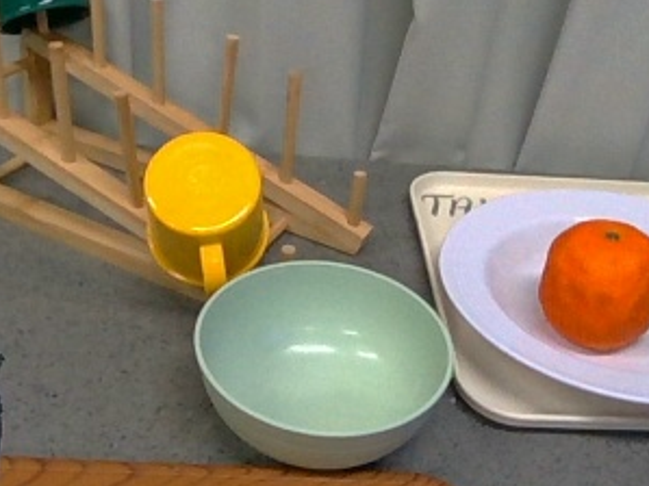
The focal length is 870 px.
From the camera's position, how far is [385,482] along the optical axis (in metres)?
0.45

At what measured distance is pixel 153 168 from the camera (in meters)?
0.50

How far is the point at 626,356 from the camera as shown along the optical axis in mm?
562

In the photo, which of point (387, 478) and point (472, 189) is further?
point (472, 189)

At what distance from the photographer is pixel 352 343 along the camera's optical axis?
0.52 m

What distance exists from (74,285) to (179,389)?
0.13 m

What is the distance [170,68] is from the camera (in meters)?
0.71

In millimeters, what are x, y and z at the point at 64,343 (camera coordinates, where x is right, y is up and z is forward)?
(-161, -62, 526)

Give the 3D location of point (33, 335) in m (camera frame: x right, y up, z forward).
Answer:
(-0.182, -0.058, 0.532)

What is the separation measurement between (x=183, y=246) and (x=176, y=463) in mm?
125

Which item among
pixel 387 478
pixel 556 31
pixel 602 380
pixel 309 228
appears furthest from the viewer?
pixel 556 31

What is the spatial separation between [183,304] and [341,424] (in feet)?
0.49

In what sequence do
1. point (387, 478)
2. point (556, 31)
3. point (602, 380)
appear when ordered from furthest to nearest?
point (556, 31) → point (602, 380) → point (387, 478)

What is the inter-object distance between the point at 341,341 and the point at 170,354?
4.15 inches

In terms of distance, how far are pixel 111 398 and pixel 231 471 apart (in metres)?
0.09

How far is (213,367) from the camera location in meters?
0.46

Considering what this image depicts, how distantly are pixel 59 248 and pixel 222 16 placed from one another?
8.94 inches

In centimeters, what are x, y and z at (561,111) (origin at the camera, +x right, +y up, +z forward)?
(19.4, 10.8, 72.7)

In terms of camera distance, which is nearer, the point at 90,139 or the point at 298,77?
the point at 298,77

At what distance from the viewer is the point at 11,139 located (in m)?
0.59

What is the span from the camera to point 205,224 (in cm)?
48.9

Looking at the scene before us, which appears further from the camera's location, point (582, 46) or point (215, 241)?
point (582, 46)

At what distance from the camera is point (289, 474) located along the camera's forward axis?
1.455 feet
